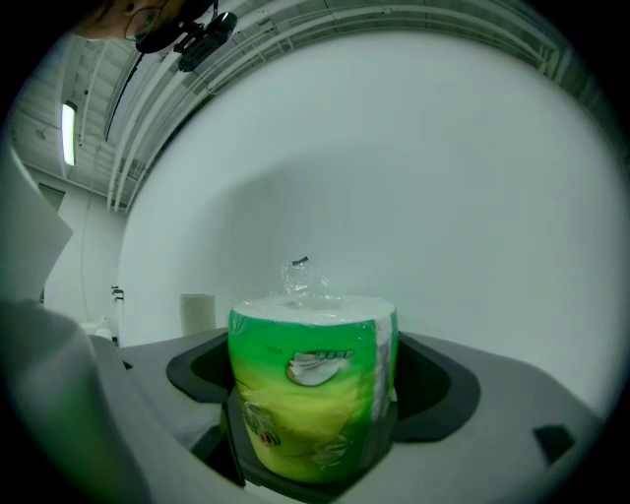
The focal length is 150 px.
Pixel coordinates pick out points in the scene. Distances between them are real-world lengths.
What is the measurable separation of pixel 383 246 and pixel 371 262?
0.056 feet

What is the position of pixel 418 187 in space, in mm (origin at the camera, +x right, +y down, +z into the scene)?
(98, -60, 117)

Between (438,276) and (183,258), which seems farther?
(183,258)

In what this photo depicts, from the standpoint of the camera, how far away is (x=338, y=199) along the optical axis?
14.3 centimetres

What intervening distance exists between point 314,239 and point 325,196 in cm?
4.7

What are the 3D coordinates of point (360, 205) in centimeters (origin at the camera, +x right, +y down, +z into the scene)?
(4.4, -4.4, 13.4)

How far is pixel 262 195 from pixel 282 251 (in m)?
0.09

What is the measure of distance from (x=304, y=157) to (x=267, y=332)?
0.626 ft

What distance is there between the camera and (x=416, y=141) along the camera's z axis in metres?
0.12

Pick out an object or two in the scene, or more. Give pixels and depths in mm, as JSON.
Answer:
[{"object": "new roll", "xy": [313, 384], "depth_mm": 57}]

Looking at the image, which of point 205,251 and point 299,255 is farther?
point 205,251

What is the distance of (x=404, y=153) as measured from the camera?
12.7 cm

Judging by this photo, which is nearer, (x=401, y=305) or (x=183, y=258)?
(x=401, y=305)

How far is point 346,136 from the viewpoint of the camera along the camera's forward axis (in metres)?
0.15

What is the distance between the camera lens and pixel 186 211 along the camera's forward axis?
0.26m

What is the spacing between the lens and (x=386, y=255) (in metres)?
0.12

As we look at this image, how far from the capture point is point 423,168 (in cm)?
11.7

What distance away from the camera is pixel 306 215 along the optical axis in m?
0.15
